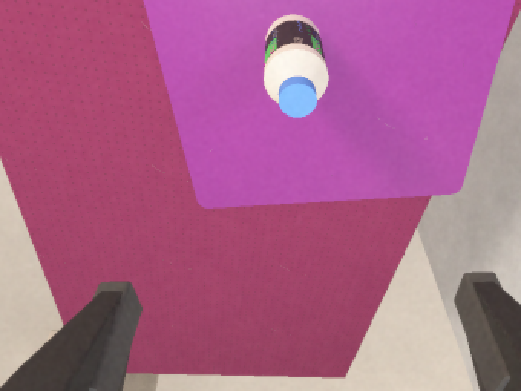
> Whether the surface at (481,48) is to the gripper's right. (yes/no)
Yes
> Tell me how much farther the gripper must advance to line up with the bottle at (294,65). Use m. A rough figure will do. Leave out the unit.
0.23
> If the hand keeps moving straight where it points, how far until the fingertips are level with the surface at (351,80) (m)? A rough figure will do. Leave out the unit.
0.32
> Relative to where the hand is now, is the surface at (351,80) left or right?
right
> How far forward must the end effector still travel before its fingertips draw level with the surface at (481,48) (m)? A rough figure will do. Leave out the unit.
0.33
